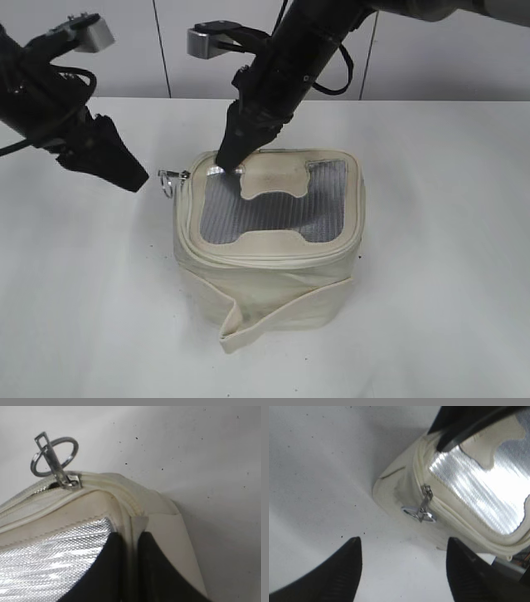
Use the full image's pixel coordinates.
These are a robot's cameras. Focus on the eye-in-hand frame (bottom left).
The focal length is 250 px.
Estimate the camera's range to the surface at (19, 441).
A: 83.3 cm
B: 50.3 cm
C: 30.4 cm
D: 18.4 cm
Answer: C
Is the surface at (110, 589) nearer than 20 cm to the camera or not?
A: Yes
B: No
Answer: A
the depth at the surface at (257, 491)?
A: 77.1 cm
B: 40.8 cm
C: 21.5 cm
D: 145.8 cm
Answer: C
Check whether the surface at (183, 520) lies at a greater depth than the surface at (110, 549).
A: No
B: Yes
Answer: B
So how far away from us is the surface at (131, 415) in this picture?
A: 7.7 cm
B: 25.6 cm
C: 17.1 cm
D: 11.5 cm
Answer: B
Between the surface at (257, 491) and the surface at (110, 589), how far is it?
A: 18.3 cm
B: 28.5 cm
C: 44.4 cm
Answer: A
